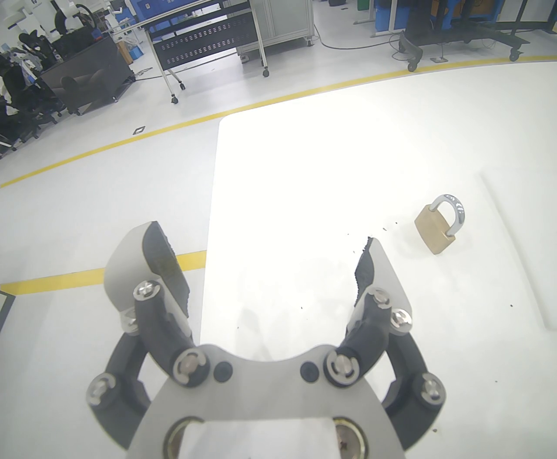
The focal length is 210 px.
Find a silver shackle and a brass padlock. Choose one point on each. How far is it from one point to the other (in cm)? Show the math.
Silver shackle: at (451, 231), depth ≈ 20.5 cm
Brass padlock: at (434, 230), depth ≈ 21.8 cm
Gap across the image ≈ 0.9 cm
Depth gap = 21.8 - 20.5 = 1.3 cm
Total distance = √(gap across the image² + depth gap²) = √(0.9² + 1.3²) = 1.6 cm
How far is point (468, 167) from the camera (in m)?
0.27
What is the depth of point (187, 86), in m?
2.58
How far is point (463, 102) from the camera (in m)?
0.34
